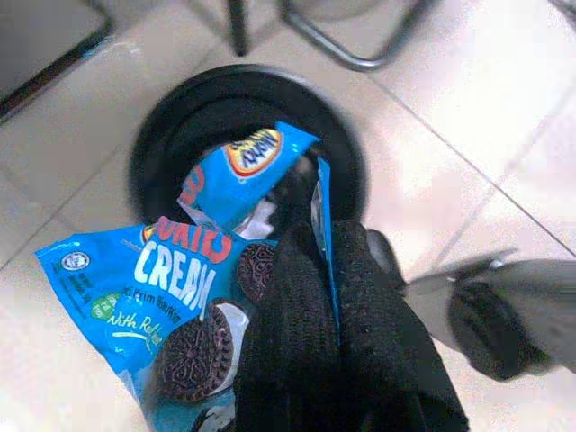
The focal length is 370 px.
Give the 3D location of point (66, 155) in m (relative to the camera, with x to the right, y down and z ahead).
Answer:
(-0.394, -0.106, 0.638)

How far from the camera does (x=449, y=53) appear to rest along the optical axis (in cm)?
69.5

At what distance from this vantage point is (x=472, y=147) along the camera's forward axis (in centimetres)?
70.8

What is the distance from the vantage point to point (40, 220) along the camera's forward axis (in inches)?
24.93

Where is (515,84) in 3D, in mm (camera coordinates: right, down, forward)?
(435, -255, 706)

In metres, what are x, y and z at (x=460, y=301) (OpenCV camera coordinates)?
(0.159, 0.081, 0.342)

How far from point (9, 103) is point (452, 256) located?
83.8cm

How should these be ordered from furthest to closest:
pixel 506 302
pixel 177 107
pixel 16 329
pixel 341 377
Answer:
pixel 16 329 > pixel 177 107 > pixel 506 302 > pixel 341 377

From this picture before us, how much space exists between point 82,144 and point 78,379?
0.402 metres

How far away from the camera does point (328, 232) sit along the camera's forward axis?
0.227 ft

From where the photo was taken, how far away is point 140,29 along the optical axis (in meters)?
0.665

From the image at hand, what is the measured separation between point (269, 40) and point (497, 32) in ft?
1.452

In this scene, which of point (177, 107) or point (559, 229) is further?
point (559, 229)

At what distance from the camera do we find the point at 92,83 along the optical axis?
64.9 centimetres

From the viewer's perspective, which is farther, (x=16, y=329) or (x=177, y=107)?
(x=16, y=329)

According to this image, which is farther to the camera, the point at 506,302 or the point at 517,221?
the point at 517,221

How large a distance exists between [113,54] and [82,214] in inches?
11.57

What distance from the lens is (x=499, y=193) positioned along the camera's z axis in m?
0.701

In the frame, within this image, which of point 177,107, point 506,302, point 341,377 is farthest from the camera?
point 177,107

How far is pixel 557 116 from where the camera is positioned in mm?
709

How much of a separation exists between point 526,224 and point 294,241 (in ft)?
2.503

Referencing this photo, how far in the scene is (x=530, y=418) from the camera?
642 mm

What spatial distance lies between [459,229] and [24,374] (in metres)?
0.798
